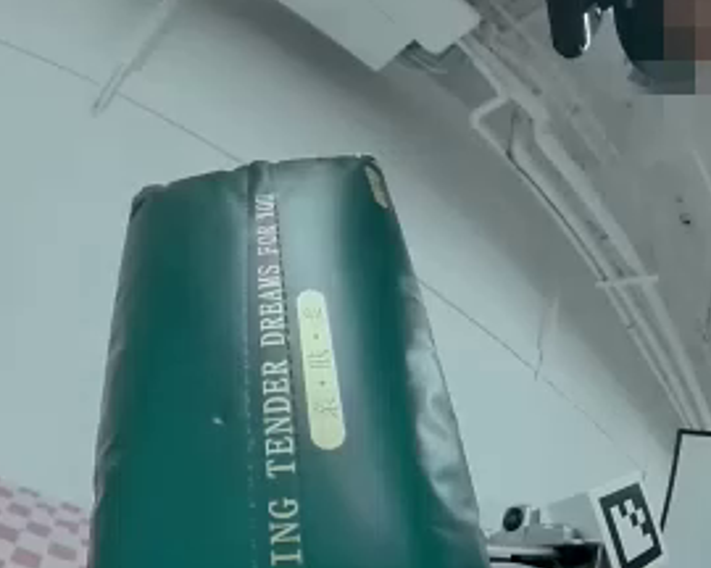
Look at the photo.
Find the depth of pixel (472, 69).
a. 1.49 meters
b. 2.10 meters
=> b. 2.10 meters
Between the packet at (285, 514) and pixel (585, 245), how much farther out is the latter?
a. 1.06 meters
b. 2.18 meters
=> b. 2.18 meters
Between the packet at (285, 514) and pixel (488, 51), how far is it?
a. 2.05 meters
b. 2.95 meters
c. 1.43 meters
=> a. 2.05 meters
Please tell me the depth of pixel (514, 419) as seen from the camera.
a. 1.09 meters
b. 2.18 meters
=> b. 2.18 meters
